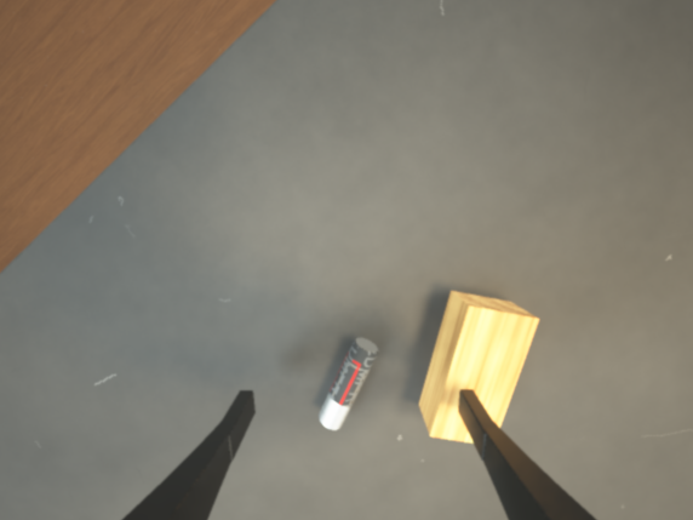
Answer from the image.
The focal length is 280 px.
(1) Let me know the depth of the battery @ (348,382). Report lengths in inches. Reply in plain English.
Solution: Roughly 5.7 inches from the viewpoint.
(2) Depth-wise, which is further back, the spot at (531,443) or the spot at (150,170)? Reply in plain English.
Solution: The spot at (531,443), I'd say.
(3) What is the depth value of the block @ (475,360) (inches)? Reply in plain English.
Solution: Its depth is about 5.1 inches.
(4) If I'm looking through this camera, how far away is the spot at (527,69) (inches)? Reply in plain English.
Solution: Depth: 5.0 inches.
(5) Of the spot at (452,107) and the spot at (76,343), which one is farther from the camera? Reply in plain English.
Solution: The spot at (76,343) is further away.
